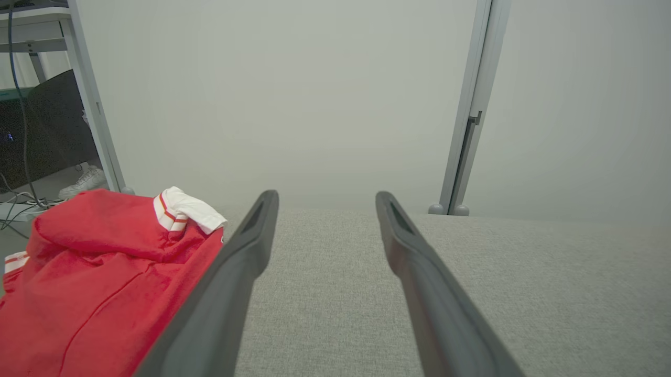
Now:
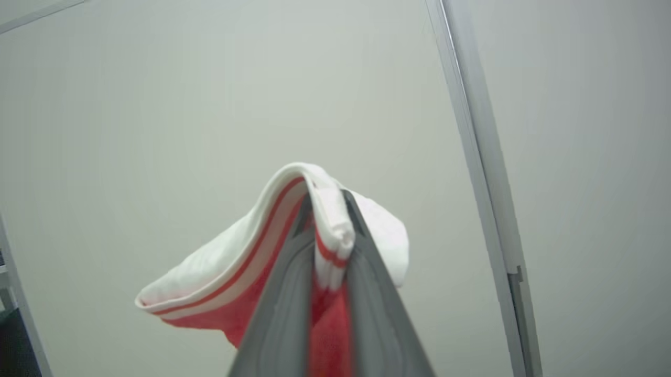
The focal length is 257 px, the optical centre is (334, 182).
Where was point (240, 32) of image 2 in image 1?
out of view
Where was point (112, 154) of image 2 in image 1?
out of view
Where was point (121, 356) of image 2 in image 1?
[137, 115]
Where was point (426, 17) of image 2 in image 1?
out of view
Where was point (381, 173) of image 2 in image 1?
out of view
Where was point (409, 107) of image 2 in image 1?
out of view
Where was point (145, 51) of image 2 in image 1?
out of view
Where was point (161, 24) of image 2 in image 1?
out of view
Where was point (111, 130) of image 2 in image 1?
out of view
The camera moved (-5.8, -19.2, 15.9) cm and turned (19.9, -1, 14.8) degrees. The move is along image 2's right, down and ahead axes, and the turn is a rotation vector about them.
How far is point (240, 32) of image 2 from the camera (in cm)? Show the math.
Match in image 1: out of view, so can't triangulate
Depth by eye ≈ 48.9 cm
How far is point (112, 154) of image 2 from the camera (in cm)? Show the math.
Match in image 1: out of view, so can't triangulate
Depth by eye ≈ 51.6 cm
